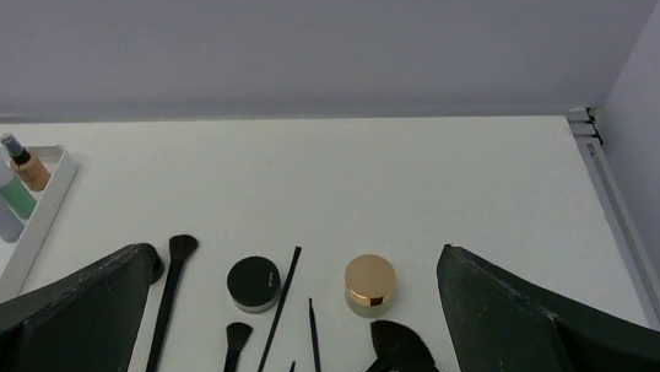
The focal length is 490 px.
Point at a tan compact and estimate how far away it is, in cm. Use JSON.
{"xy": [369, 276], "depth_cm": 52.4}
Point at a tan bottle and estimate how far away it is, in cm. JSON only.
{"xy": [26, 162], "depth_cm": 67.2}
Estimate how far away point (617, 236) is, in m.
0.584
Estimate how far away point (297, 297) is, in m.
0.564
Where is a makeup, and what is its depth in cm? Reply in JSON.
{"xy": [254, 279], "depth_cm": 55.7}
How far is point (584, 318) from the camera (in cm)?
8.6
